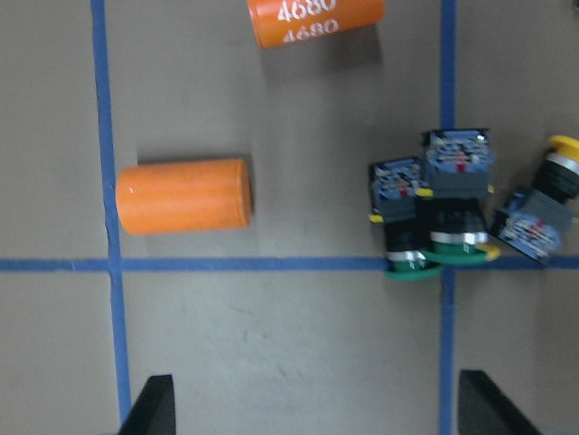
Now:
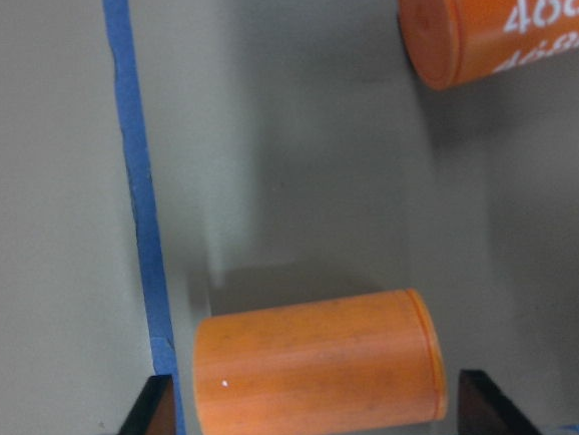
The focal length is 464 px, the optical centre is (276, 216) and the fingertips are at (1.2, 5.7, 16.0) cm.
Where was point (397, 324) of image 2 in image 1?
[222, 171]
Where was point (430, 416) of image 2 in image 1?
[234, 216]
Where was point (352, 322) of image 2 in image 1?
[202, 170]
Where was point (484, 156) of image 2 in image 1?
[295, 91]
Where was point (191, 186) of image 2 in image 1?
[132, 95]
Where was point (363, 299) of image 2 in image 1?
[211, 160]
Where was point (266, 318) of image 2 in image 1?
[160, 167]
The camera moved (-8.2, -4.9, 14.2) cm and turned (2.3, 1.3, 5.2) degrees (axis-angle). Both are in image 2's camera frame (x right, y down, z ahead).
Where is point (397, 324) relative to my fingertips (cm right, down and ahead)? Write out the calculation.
In image 1: (222, 171)
Lens distortion: small
With the camera's turn undone = (222, 171) rotated by (-2.3, -1.3, -5.2) degrees = (208, 195)
Disparity in x = 208 - 397 = -189 px
Pixels from centre = 208 - 276 = -68 px
Depth = (focal length × move right - pixels from centre × move ahead) / disparity = (464 × (-8.2) - (-68) × 14.2) / (-189) = (-3804.8 - (-965.6)) / (-189) = -2839.2 / (-189) = 15.0 cm
Right of the camera = (x - centre x) × depth / focal length = (397 - 276) × 15.0 / 464 = 3.9 cm
Down from the camera = (y - centre y) × depth / focal length = (324 - 216) × 15.0 / 464 = 3.5 cm
Offset = (right, down, depth) - fingertips = (3.9, 3.5, 15.0) - (1.2, 5.7, 16.0) = (2.7, -2.2, -1.0) cm
Would the fingertips close on that exact spot? no
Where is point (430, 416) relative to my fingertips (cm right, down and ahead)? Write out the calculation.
In image 1: (234, 216)
Lens distortion: small
With the camera's turn undone = (234, 216) rotated by (-2.3, -1.3, -5.2) degrees = (224, 239)
Disparity in x = 224 - 430 = -206 px
Pixels from centre = 224 - 276 = -52 px
Depth = (focal length × move right - pixels from centre × move ahead) / disparity = (464 × (-8.2) - (-52) × 14.2) / (-206) = (-3804.8 - (-738.4)) / (-206) = -3066.4 / (-206) = 14.9 cm
Right of the camera = (x - centre x) × depth / focal length = (430 - 276) × 14.9 / 464 = 4.9 cm
Down from the camera = (y - centre y) × depth / focal length = (416 - 216) × 14.9 / 464 = 6.4 cm
Offset = (right, down, depth) - fingertips = (4.9, 6.4, 14.9) - (1.2, 5.7, 16.0) = (3.7, 0.7, -1.1) cm
Would the fingertips close on that exact spot? maybe
